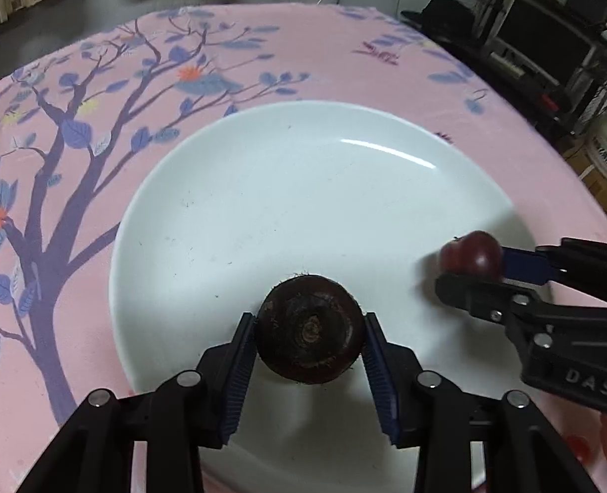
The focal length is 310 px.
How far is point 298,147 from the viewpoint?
0.211 m

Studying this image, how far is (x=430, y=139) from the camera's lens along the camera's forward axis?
0.708 feet

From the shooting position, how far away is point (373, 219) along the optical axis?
0.641ft

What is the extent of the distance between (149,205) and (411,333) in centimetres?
15.8

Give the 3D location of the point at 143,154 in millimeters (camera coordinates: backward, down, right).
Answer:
(-204, -70, -123)

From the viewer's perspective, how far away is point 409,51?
0.384 m

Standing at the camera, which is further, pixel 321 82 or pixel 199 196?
pixel 321 82

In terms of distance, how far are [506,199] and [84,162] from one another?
32.7cm

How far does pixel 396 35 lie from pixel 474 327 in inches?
19.18

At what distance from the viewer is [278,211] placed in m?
0.186

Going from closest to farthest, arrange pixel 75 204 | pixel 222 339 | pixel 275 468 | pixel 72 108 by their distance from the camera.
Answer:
pixel 275 468, pixel 222 339, pixel 75 204, pixel 72 108

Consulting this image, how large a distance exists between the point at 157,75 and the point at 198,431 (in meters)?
0.321

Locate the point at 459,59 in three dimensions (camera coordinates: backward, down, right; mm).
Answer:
(-850, -676, 560)

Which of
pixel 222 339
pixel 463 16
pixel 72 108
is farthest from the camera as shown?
pixel 463 16

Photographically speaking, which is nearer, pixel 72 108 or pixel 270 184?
pixel 270 184

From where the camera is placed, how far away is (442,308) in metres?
0.167

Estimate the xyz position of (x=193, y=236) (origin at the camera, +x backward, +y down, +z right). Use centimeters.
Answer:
(-16.5, -0.6, -6.2)

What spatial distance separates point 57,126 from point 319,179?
253 millimetres

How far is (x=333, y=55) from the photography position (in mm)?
335

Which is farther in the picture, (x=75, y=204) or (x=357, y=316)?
(x=75, y=204)

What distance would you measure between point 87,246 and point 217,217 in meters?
0.088

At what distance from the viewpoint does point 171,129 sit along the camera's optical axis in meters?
0.221

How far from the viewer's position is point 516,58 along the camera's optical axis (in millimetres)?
936
